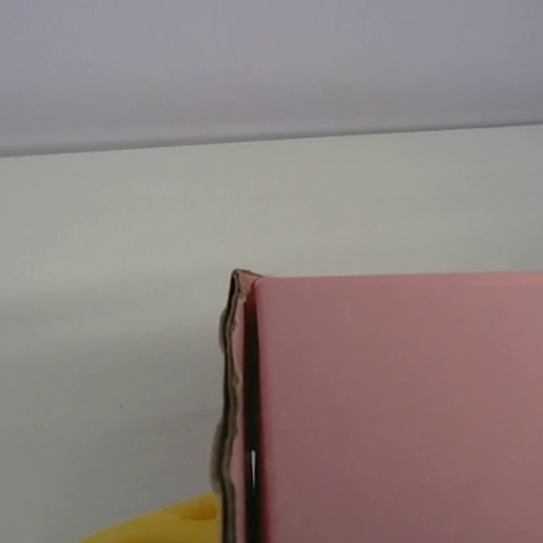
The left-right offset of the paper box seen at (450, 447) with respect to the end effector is 0.8 inches to the right.
